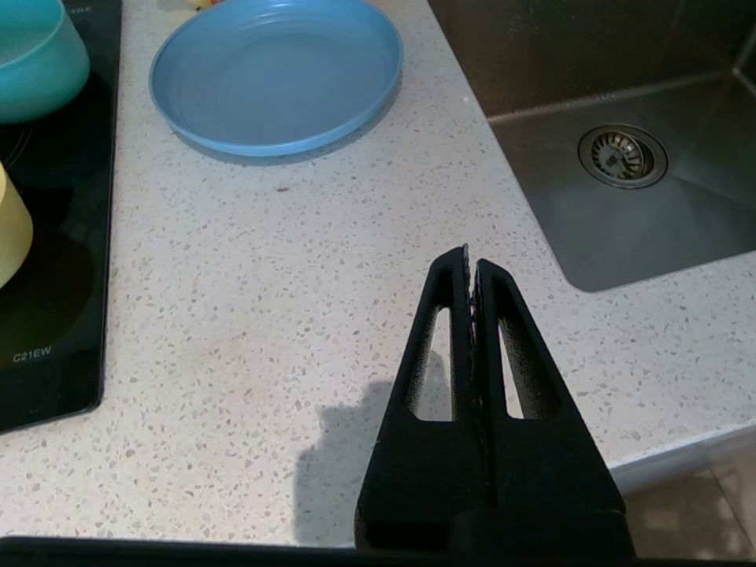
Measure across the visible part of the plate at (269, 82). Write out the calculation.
True size ≈ 19.3 cm
Endpoints: (150, 82), (401, 82)
Apparent size = 401 − 150 = 251 px
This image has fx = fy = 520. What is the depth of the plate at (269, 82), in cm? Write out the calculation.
Distance from the camera = focal length × true size / apparent size = 520 × 19.3 / 251 = 40.0 cm
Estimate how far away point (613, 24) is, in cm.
65.1
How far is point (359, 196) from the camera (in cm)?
36.8
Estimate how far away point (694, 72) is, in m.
0.745
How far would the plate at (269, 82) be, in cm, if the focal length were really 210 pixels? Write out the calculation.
Distance from the camera = focal length × true size / apparent size = 210 × 19.3 / 251 = 16.1 cm
